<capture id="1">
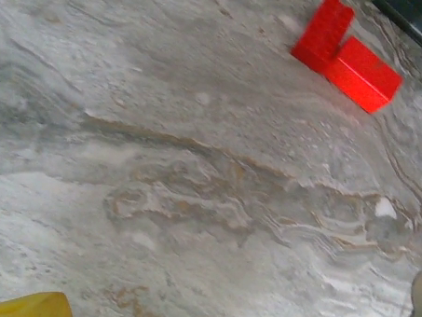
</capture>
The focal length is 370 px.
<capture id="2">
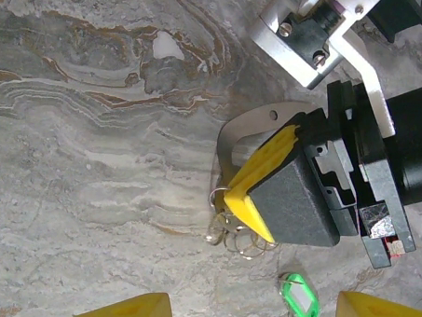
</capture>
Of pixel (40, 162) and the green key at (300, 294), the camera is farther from the green key at (300, 294).
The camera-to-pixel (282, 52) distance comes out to 0.157 metres.
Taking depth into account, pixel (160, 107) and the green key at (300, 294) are 0.173 metres apart.
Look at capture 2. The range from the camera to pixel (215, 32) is 0.258 metres.
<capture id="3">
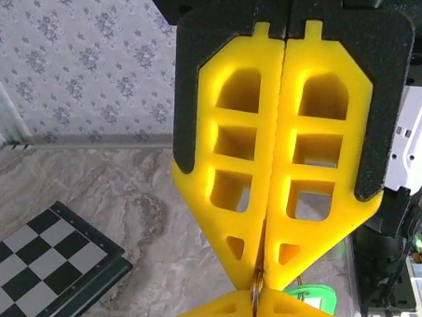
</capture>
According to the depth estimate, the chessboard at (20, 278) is 0.522 metres from the camera.
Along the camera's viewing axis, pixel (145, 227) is 0.614 metres out.
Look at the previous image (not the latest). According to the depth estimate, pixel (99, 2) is 0.212 metres from the camera.
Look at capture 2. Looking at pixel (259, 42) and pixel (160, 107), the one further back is pixel (160, 107).
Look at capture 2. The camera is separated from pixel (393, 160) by 0.165 metres.
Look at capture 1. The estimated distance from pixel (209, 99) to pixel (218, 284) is 0.140 metres.
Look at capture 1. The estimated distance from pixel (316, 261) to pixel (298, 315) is 0.043 metres.
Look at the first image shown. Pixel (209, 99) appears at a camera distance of 0.291 metres.
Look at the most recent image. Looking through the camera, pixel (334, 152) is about 0.088 metres away.
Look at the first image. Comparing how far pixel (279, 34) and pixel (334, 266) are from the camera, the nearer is pixel (334, 266).
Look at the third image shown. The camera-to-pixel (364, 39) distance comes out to 0.075 metres.
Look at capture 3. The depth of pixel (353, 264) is 0.495 metres.
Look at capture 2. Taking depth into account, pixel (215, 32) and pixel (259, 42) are 0.108 metres apart.
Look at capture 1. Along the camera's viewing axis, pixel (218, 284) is 0.255 metres out.
